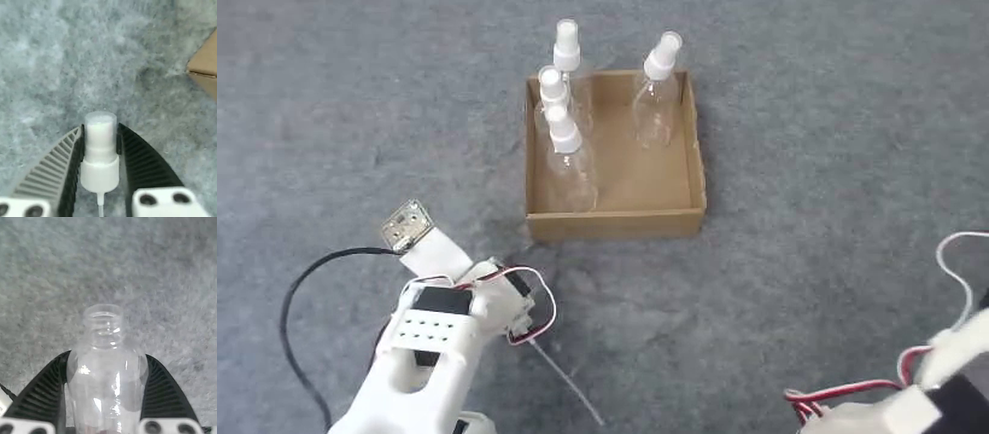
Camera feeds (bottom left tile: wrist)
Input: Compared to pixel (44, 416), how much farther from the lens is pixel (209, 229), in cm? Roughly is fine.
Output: 11 centimetres behind.
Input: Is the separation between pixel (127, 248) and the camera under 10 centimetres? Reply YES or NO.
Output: NO.
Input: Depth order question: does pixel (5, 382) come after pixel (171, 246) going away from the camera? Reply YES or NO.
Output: YES.
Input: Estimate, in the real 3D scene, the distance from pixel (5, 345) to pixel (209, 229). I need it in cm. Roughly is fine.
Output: About 24 centimetres.
